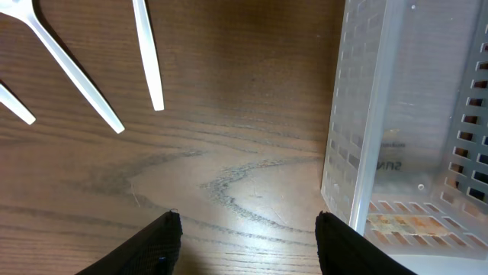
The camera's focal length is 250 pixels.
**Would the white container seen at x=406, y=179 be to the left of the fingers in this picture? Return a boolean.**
False

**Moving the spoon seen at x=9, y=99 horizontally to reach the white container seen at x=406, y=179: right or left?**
right

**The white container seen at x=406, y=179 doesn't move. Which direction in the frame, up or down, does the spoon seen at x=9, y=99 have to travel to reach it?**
down

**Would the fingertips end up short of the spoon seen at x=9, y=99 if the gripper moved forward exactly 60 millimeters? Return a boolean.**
True

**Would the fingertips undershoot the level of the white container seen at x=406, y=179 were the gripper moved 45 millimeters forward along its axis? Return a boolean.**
True

